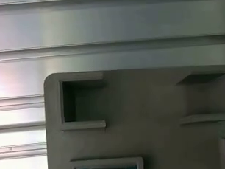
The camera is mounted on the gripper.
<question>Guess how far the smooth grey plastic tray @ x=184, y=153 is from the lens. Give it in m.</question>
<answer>approx. 0.233 meters</answer>
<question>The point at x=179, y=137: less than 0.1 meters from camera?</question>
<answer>nope</answer>
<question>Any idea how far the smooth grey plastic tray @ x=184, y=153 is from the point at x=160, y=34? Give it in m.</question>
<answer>approx. 0.102 meters</answer>
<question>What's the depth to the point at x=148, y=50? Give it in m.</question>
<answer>approx. 0.253 meters</answer>
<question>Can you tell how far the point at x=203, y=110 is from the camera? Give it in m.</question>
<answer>approx. 0.240 meters</answer>
